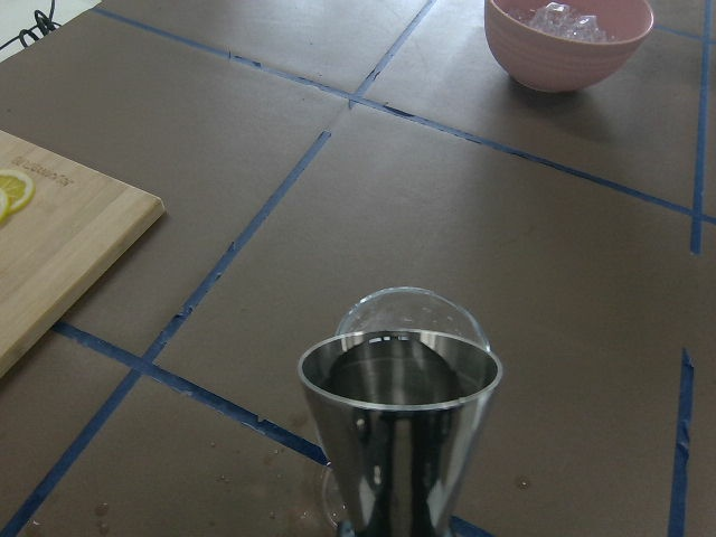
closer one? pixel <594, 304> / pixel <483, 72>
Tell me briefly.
Pixel <594, 304> is closer.
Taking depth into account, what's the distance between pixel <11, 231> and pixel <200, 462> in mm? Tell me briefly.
About 268 millimeters, straight-line.
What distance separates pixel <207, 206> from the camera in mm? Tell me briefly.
About 501 millimeters from the camera.
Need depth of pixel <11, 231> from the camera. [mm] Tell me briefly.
Close to 448 millimeters.
